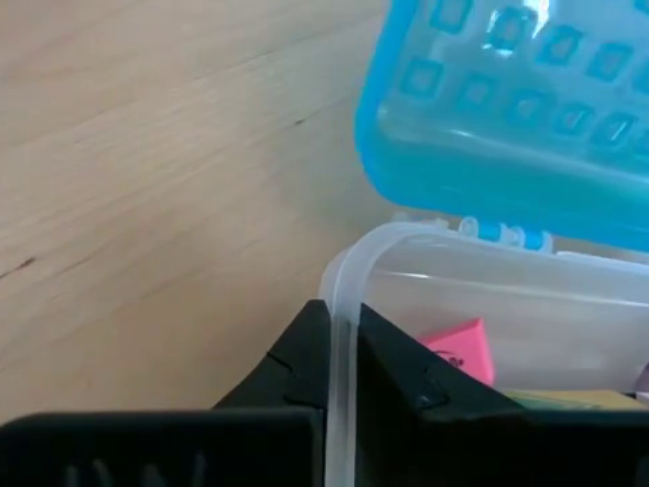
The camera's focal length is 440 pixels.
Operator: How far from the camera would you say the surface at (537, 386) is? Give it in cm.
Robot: Roughly 14.0 centimetres
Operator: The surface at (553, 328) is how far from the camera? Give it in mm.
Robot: Roughly 140 millimetres
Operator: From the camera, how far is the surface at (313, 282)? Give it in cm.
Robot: Roughly 12.9 centimetres
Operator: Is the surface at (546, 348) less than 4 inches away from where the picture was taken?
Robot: Nope
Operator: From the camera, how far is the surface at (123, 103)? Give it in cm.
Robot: Roughly 11.0 centimetres
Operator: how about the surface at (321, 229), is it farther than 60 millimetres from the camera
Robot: Yep
